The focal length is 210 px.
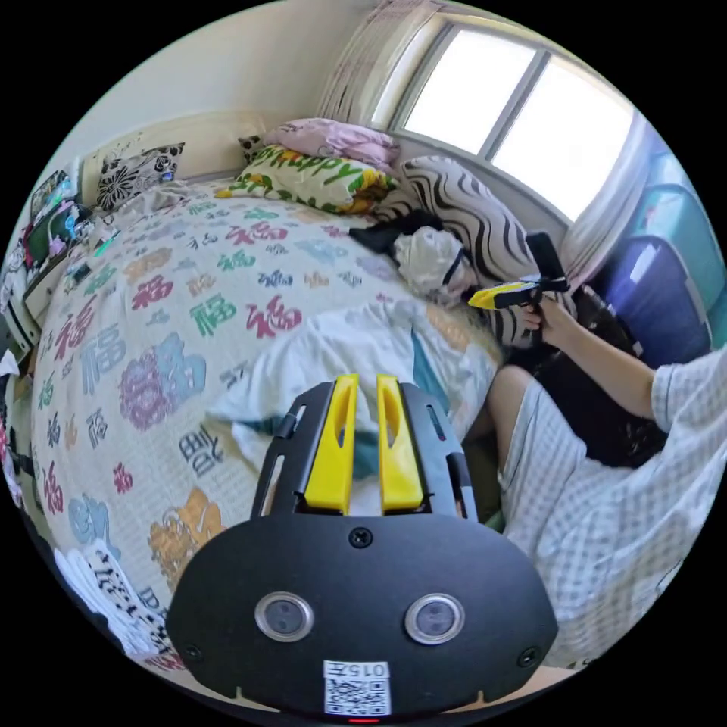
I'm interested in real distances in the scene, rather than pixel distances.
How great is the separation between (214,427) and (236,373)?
94 millimetres

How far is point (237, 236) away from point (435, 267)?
620 mm

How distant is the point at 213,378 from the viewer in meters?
0.292

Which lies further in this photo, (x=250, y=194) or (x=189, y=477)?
(x=250, y=194)

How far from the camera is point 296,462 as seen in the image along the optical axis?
0.233 feet

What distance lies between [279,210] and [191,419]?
896 mm

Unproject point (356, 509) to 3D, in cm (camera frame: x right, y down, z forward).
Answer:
(-1.3, 19.1, 25.8)

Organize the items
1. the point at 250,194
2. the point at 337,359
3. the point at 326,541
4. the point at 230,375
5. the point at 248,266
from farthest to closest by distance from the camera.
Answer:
the point at 250,194 > the point at 248,266 > the point at 337,359 > the point at 230,375 > the point at 326,541

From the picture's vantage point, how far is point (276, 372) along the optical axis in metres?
0.333

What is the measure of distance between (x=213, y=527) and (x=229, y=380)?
0.723 feet

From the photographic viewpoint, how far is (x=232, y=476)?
0.231 meters

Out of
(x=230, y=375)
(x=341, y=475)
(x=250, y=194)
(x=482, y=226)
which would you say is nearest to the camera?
(x=341, y=475)

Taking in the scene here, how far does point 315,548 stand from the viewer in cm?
4.2

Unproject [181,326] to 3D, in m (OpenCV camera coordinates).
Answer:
(-0.359, -0.085, 0.316)

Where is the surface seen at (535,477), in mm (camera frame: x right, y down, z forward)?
(304, 191, 279)

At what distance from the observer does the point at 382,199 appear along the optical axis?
0.909 metres

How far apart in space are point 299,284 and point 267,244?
221 millimetres

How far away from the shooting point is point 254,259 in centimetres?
47.1

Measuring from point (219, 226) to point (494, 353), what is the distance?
1.006 metres

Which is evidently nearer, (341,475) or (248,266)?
(341,475)

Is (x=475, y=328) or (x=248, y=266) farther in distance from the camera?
(x=475, y=328)

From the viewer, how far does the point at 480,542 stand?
4.1 cm

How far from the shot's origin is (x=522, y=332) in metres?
0.513
